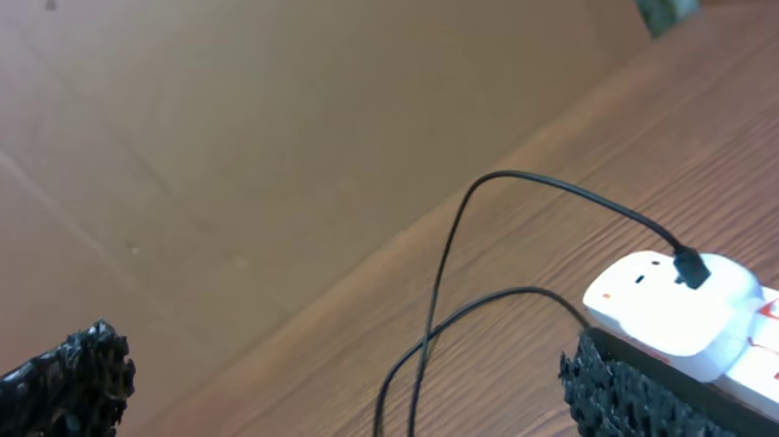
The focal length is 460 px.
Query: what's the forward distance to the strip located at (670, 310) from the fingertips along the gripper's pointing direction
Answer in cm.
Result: 13.2cm.
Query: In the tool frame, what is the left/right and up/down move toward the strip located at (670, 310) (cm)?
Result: 17.7cm right, then 10.0cm down.
